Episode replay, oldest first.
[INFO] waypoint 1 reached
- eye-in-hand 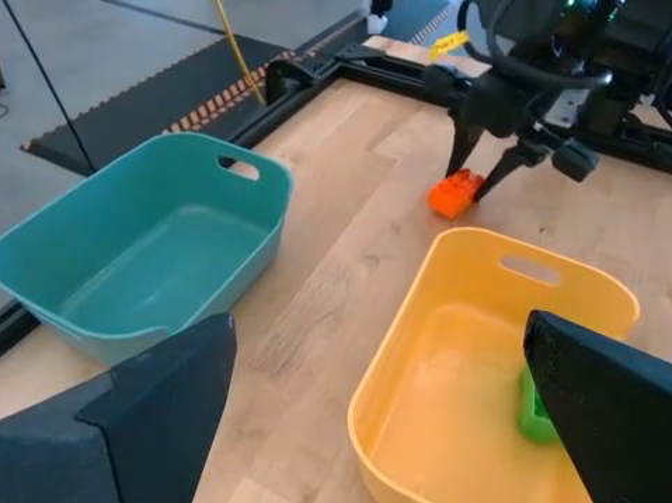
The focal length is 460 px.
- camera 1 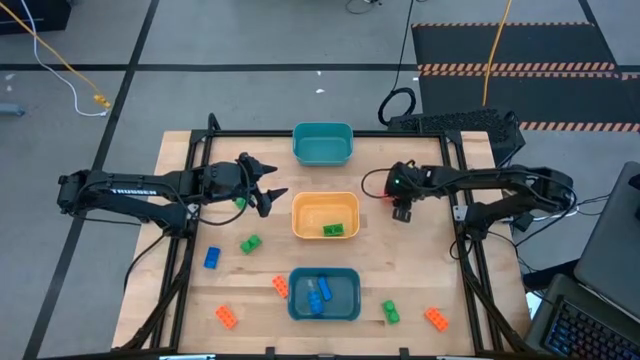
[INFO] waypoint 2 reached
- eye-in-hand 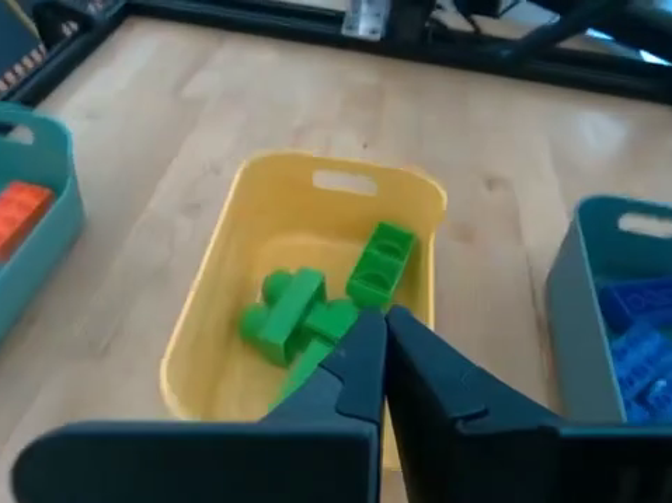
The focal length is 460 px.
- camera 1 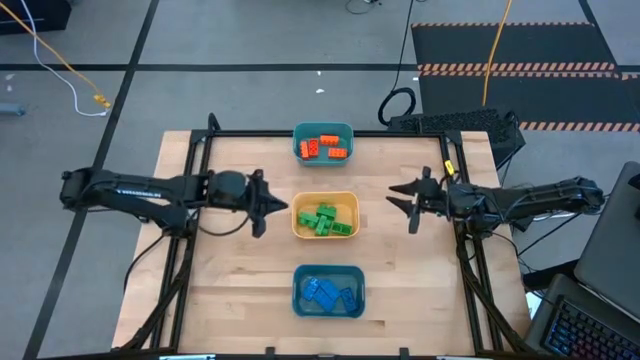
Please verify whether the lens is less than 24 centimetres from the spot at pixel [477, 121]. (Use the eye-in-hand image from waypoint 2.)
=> Nope.
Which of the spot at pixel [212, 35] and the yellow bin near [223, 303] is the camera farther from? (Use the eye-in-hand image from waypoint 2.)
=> The spot at pixel [212, 35].
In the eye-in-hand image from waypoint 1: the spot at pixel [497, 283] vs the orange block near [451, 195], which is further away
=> The orange block near [451, 195].
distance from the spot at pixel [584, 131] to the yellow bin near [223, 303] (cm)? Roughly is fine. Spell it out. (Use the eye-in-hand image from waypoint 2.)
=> Forty-six centimetres.
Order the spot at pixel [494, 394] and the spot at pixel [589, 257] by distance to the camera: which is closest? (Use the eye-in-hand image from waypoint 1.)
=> The spot at pixel [494, 394].
